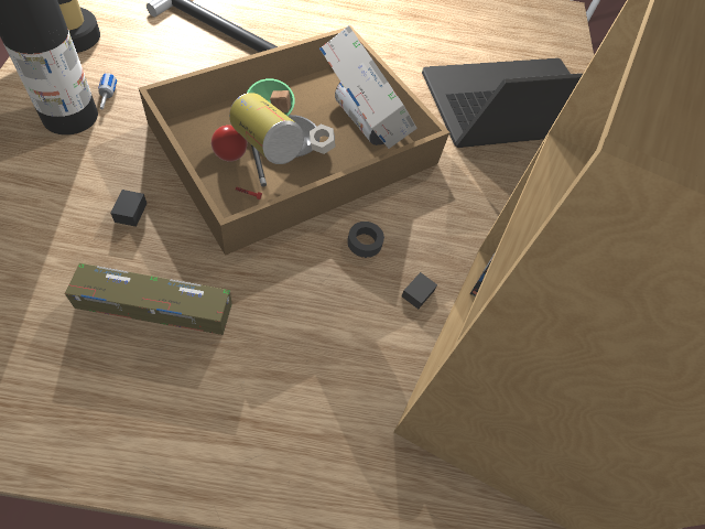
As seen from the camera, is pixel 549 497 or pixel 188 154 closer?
pixel 549 497

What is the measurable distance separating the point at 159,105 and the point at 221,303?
38.8cm

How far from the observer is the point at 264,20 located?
108.2 centimetres

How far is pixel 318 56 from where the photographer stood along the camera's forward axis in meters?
0.986

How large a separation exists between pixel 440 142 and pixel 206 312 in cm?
46.2

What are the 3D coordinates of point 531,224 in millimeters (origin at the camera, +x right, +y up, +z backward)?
(181, 41, -547)

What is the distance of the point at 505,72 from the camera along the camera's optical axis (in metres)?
1.068

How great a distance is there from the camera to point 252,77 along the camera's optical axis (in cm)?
93.6

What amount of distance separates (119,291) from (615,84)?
62.2cm

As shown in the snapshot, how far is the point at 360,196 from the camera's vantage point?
0.869m

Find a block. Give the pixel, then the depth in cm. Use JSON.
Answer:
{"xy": [129, 207], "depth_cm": 77.6}

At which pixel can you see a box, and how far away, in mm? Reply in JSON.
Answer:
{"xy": [150, 299], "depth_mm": 684}

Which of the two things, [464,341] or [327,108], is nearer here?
[464,341]

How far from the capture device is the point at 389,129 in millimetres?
807

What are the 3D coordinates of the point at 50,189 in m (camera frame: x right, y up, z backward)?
(-0.461, 0.115, -0.804)

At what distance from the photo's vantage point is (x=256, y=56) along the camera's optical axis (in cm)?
90.7

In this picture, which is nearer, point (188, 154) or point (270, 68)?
point (188, 154)

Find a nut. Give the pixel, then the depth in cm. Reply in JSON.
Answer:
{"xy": [322, 132], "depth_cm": 87.7}

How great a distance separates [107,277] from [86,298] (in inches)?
1.45

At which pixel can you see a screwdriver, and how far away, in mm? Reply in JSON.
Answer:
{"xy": [107, 87], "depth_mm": 898}

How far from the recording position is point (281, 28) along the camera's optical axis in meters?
1.075
